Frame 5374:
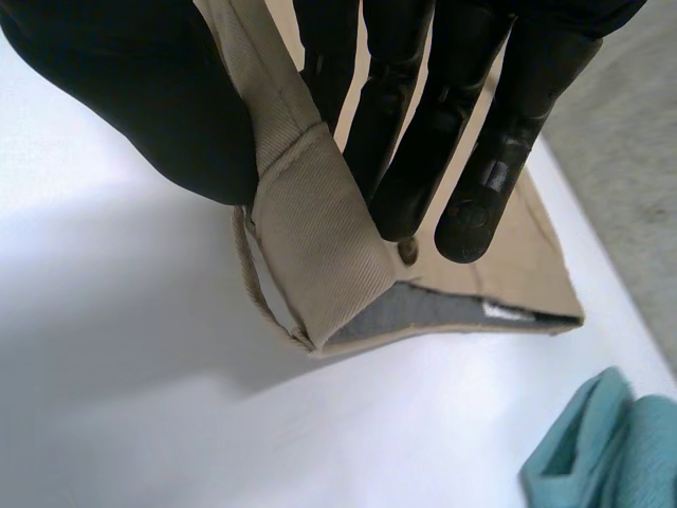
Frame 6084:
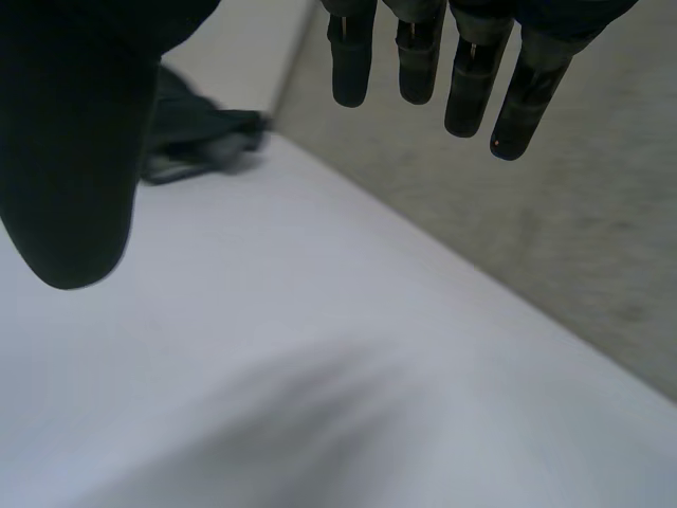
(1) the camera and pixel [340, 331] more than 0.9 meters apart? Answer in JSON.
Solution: {"value": false}
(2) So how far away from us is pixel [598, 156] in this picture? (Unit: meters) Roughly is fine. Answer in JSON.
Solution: {"value_m": 0.58}
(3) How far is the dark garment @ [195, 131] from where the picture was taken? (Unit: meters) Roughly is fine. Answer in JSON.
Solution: {"value_m": 0.51}
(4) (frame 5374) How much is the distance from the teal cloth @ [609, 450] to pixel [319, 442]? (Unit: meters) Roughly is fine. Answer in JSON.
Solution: {"value_m": 0.23}
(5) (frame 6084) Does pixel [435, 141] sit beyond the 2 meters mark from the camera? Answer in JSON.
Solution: {"value": false}
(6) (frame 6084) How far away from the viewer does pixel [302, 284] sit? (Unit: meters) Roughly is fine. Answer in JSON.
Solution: {"value_m": 0.40}
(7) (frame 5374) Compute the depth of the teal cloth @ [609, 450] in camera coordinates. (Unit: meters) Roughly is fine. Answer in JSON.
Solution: {"value_m": 0.28}
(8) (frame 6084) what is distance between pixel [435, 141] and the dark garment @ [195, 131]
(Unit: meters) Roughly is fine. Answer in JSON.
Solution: {"value_m": 0.41}
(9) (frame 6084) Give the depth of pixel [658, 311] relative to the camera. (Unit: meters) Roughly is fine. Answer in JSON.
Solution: {"value_m": 0.55}
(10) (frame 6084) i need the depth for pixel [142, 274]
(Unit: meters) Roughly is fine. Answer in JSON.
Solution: {"value_m": 0.31}
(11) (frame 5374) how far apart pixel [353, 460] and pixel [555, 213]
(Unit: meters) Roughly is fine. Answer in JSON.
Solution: {"value_m": 0.44}
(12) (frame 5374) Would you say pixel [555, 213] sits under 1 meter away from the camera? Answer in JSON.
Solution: {"value": true}
